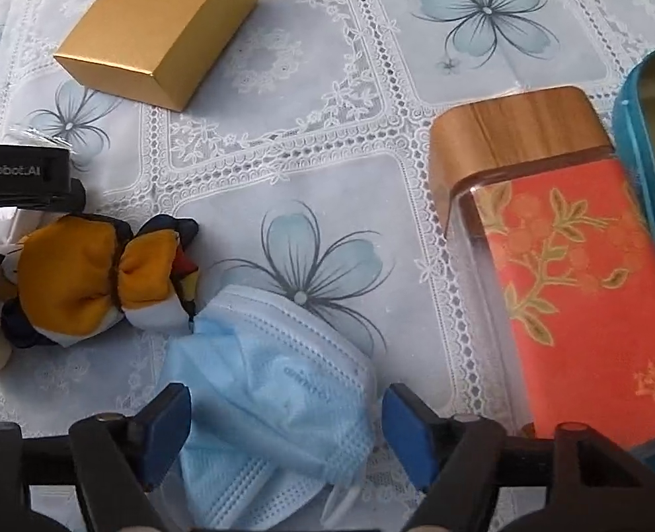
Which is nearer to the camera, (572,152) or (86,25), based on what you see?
(572,152)

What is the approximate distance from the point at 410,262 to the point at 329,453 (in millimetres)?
96

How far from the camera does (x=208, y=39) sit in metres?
0.242

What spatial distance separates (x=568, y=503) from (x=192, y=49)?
252mm

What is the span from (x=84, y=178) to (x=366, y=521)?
0.746 ft

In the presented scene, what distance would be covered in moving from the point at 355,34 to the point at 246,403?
20.2 cm

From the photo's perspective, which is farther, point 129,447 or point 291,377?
point 291,377

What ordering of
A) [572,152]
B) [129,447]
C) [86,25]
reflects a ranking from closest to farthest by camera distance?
[129,447] → [572,152] → [86,25]

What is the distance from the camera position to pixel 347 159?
22.7cm

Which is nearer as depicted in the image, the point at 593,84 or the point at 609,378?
the point at 609,378

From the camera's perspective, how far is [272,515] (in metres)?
0.146

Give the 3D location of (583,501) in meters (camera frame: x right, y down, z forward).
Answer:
(0.039, 0.035, 0.061)

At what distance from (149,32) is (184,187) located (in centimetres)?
8.7

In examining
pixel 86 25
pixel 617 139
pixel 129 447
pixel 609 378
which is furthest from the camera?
pixel 86 25

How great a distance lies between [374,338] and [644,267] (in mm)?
111

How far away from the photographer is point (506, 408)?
0.603ft

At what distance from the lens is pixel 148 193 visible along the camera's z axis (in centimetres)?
24.0

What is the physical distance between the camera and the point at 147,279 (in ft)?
0.630

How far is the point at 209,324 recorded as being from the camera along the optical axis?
15.8cm

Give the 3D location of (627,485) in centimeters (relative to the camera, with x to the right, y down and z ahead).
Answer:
(5.4, 3.8, 6.9)

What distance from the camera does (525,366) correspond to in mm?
129

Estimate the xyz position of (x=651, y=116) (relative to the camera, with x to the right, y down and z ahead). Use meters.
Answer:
(0.166, -0.076, 0.204)

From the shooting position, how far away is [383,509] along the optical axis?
0.176 metres
